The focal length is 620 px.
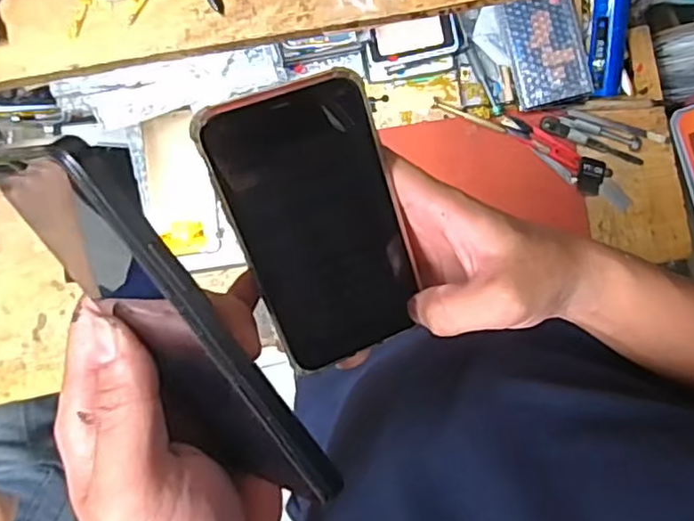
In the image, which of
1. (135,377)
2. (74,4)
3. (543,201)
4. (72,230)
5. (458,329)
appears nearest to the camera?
(135,377)

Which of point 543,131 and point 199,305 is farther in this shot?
point 543,131

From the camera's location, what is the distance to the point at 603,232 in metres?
0.683

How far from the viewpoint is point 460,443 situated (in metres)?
0.322

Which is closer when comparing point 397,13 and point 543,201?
point 397,13

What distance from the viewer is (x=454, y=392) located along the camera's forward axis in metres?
0.359

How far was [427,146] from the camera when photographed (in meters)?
0.699

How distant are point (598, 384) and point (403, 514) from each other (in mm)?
129

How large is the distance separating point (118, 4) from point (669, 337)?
1.148ft

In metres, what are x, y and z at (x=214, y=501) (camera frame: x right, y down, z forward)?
(-0.044, 0.087, 0.261)

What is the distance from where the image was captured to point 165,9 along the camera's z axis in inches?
13.11

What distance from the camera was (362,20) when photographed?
322 millimetres

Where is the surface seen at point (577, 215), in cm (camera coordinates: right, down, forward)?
(27.1, -5.1, 68.3)

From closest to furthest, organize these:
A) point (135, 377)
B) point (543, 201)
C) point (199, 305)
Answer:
1. point (199, 305)
2. point (135, 377)
3. point (543, 201)

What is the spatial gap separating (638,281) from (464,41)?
1.392 feet

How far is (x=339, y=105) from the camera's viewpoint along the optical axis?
0.287 m

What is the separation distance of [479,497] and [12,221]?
2.203 ft

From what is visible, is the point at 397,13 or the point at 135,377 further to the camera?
the point at 397,13

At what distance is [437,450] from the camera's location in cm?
32.8

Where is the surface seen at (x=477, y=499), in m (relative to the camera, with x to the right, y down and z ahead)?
(0.062, 0.106, 0.290)

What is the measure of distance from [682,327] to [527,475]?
13.2cm

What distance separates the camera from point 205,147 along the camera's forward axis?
0.282m

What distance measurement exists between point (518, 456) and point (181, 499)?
14.3 cm
